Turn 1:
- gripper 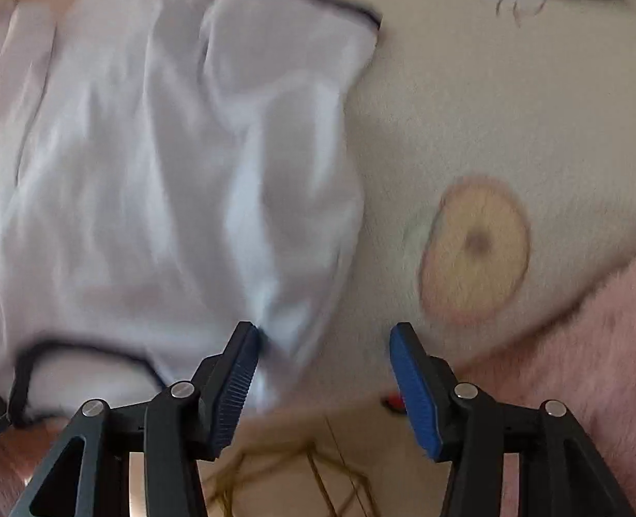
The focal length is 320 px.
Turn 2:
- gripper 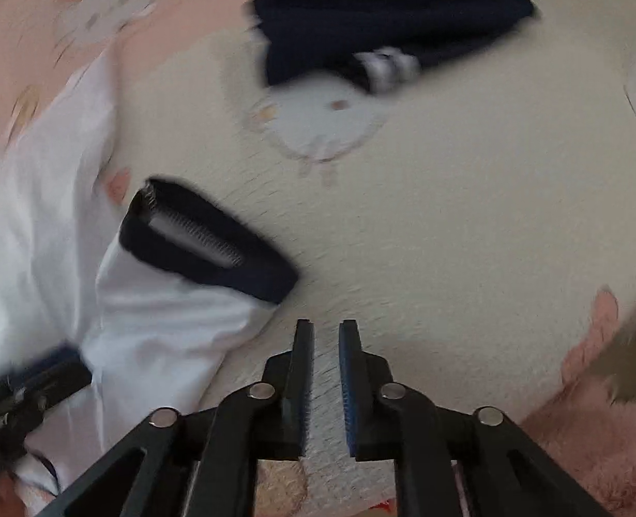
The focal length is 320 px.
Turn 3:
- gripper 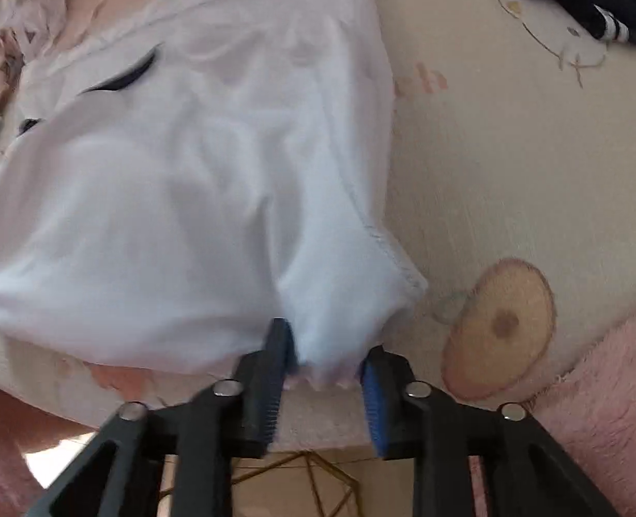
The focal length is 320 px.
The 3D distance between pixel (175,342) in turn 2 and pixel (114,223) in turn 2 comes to 11.1 cm.
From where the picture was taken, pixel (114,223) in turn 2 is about 19.8 cm away.
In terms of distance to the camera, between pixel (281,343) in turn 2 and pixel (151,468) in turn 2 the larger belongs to pixel (281,343) in turn 2.
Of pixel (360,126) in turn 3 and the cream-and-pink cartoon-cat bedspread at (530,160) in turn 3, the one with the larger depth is the cream-and-pink cartoon-cat bedspread at (530,160) in turn 3.
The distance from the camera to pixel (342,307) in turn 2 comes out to 15.7 cm.
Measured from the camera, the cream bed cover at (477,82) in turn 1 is 12.5 cm away.
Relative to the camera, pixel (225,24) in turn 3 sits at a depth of 17.1 cm.
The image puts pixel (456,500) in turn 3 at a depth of 4.3 cm.
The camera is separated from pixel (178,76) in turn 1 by 12.3 cm.
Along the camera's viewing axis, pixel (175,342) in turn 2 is 15.3 cm out.
